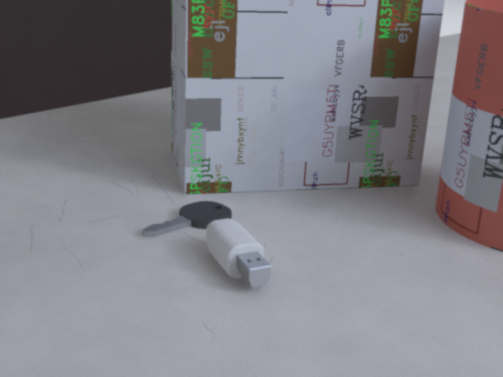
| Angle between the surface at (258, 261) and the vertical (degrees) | 90 degrees |
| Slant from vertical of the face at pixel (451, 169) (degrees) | 0 degrees |
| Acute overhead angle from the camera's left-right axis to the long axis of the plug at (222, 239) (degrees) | 66 degrees |
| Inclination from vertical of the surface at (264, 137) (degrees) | 0 degrees |
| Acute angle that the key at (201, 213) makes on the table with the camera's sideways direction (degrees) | 41 degrees |
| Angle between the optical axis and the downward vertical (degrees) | 69 degrees |
